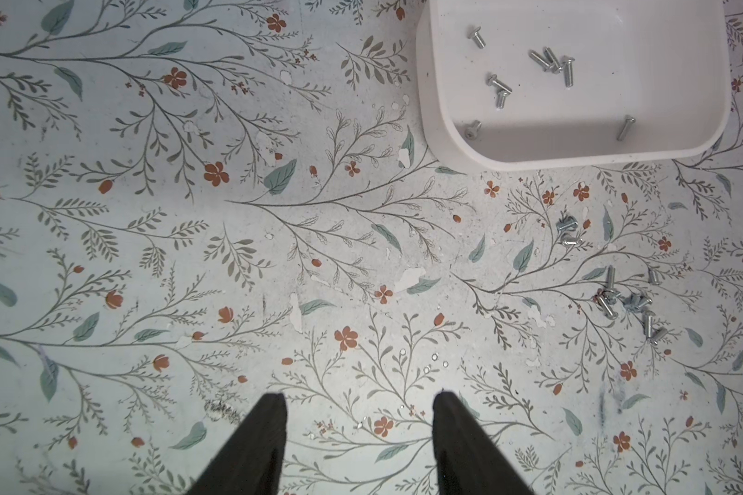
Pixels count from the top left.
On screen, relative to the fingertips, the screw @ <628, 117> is higher.
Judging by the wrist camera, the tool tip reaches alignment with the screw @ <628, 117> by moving up.
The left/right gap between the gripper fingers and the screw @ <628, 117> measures 253 millimeters to the right.
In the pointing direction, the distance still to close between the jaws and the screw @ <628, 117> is 252 millimeters.
